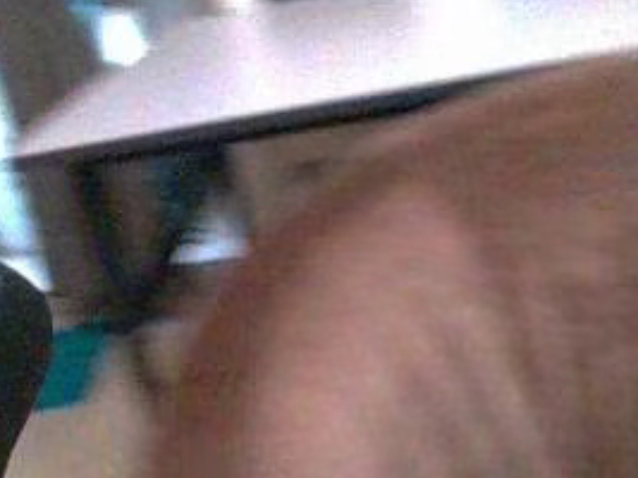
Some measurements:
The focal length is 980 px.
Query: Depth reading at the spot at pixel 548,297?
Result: 68.3 cm
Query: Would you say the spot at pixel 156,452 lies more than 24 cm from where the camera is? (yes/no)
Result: Yes
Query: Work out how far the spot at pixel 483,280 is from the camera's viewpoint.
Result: 68.2 cm
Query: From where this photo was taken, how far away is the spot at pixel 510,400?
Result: 67.6 cm
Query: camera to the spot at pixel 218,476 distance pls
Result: 55.4 cm
